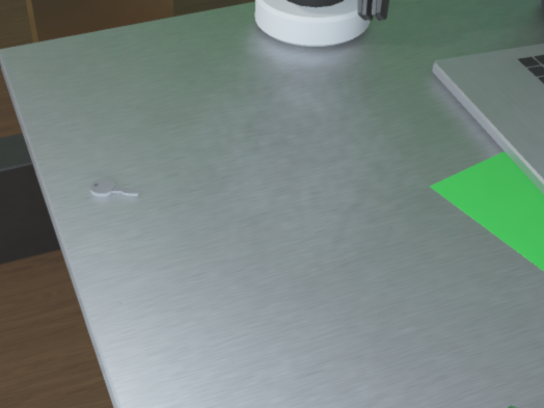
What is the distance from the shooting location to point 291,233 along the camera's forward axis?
657mm

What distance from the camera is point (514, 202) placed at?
696 mm

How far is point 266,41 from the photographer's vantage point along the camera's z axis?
0.899 meters

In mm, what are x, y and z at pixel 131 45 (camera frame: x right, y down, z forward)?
(-157, -177, 885)

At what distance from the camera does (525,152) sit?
732 millimetres

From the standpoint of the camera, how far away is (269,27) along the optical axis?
2.938 feet

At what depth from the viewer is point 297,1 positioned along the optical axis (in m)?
0.888

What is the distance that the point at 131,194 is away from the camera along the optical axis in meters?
0.683

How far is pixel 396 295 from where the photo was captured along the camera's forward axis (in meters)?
0.608

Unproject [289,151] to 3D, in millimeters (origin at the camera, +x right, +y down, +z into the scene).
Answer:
(15, -49, 742)

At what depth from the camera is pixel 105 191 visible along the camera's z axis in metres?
0.683
